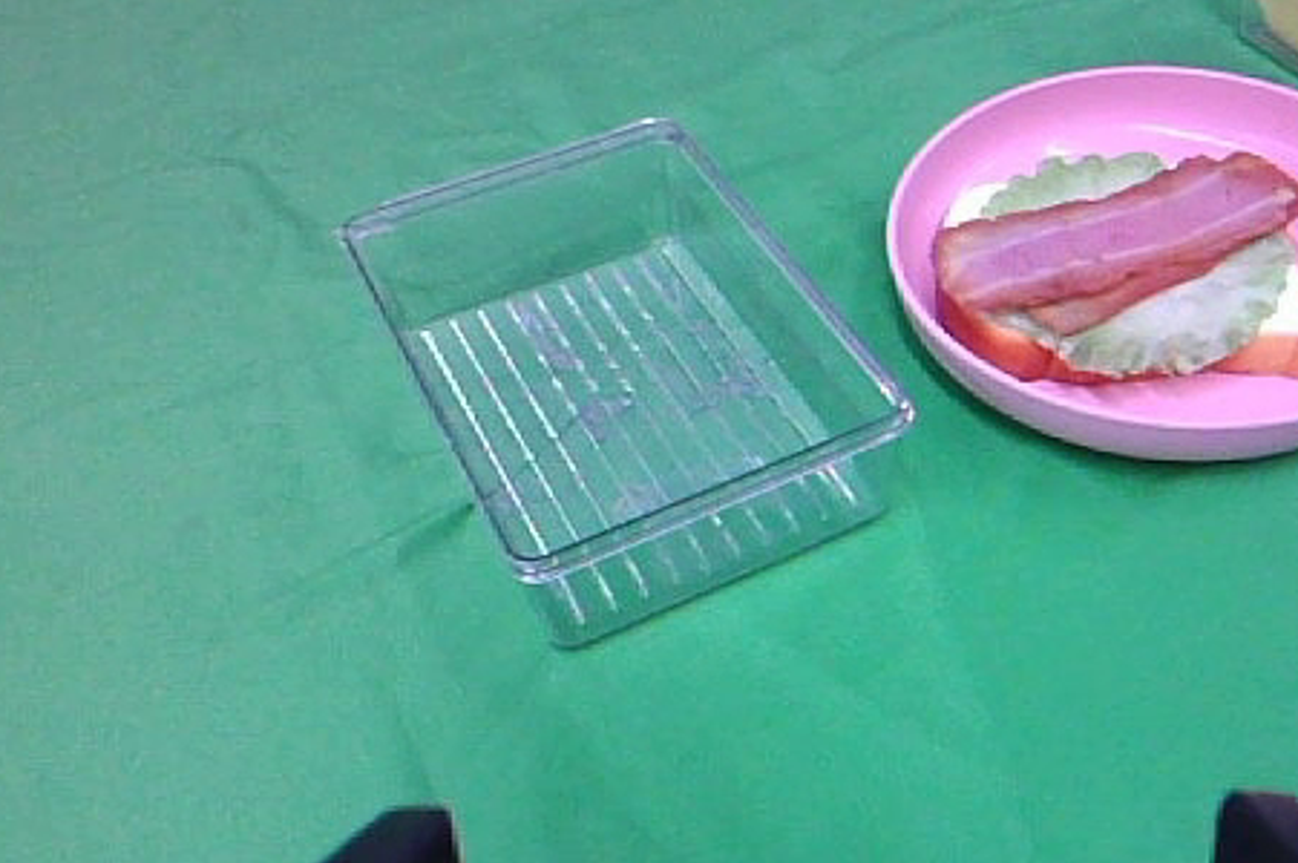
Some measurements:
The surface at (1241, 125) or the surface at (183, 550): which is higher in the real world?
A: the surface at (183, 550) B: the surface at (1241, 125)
B: the surface at (1241, 125)
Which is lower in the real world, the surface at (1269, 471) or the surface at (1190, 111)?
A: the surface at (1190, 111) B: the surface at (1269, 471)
B: the surface at (1269, 471)
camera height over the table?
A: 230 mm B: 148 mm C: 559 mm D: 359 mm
D: 359 mm
